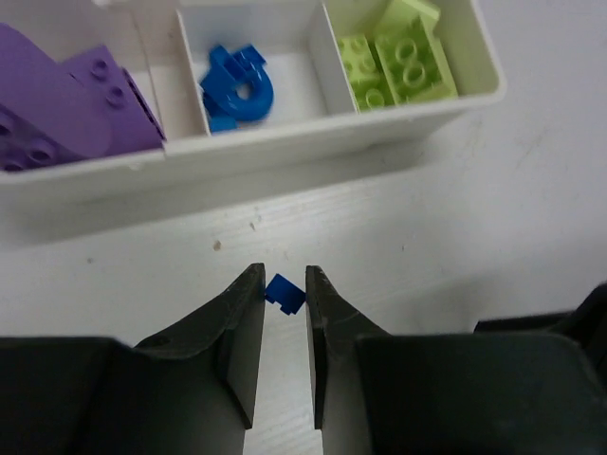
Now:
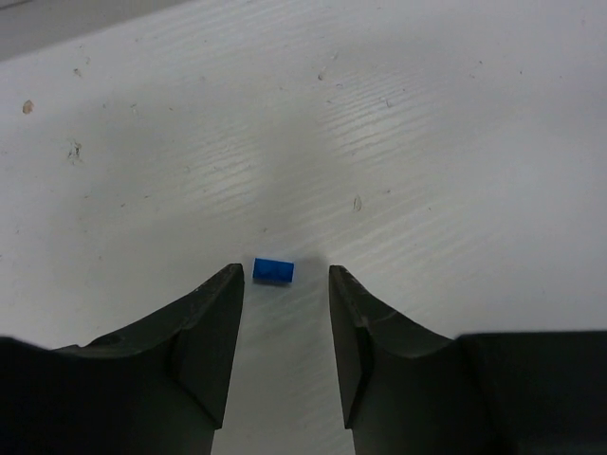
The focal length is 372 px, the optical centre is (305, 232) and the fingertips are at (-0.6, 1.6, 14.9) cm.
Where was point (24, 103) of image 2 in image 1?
[214, 243]
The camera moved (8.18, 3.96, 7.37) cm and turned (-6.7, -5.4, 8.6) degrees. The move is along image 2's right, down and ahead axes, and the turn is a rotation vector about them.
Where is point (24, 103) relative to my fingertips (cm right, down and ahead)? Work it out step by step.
Match in image 1: (214, 243)
Lens distortion: small
With the camera's turn undone = (214, 243) rotated by (6.7, 5.4, -8.6) degrees = (250, 210)
Disparity in x = 250 - 24 = 226 px
Pixels from centre = 250 - 305 = -55 px
Depth = (focal length × move right - pixels from centre × move ahead) / disparity = (372 × 8.18 - (-55) × 7.37) / 226 = (3042.96 - (-405.35)) / 226 = 3448.31 / 226 = 15.3 cm
Right of the camera ≈ -11.8 cm
Down from the camera ≈ -5.3 cm
Offset = (right, down, depth) - fingertips = (-11.8, -5.3, 15.3) - (-0.6, 1.6, 14.9) = (-11.2, -6.9, 0.4) cm
Between the fingers? no
